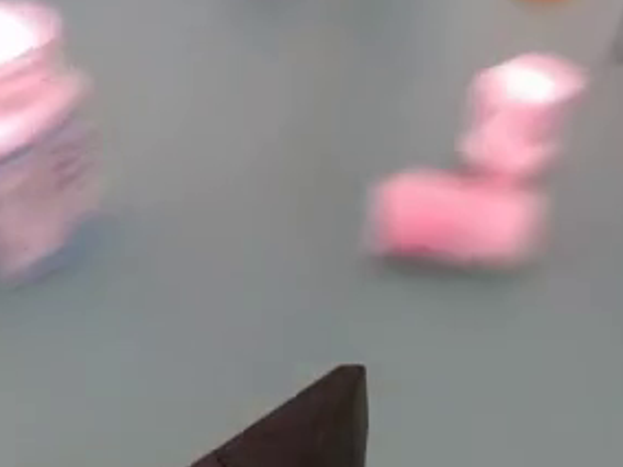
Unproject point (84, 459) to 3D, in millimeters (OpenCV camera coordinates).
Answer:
(-68, 69, 229)

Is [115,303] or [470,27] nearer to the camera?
[115,303]

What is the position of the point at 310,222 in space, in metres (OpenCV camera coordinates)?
(0.001, -0.004, 0.314)

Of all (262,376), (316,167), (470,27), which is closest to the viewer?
(262,376)

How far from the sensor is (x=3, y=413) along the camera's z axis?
0.787 feet

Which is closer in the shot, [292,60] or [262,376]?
[262,376]

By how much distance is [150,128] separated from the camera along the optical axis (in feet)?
1.171

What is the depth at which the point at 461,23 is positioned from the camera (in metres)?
0.466

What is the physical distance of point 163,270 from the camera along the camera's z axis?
0.948 ft

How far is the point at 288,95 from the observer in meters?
0.386

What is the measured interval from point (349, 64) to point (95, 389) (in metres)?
0.243

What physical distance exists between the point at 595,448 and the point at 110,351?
0.566ft

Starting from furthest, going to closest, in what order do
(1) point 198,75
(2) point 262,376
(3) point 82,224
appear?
(1) point 198,75
(3) point 82,224
(2) point 262,376

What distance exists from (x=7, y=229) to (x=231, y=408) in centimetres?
9.8

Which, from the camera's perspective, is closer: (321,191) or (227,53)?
(321,191)

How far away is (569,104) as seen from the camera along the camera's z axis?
404mm

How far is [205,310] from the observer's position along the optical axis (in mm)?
275

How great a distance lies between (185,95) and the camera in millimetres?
379

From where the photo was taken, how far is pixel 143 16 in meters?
0.434

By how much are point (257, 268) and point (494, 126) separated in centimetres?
11.3

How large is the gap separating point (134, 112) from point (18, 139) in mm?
120

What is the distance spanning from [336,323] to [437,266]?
55 mm

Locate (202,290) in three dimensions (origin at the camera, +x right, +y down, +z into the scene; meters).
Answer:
(-0.040, 0.022, 0.282)
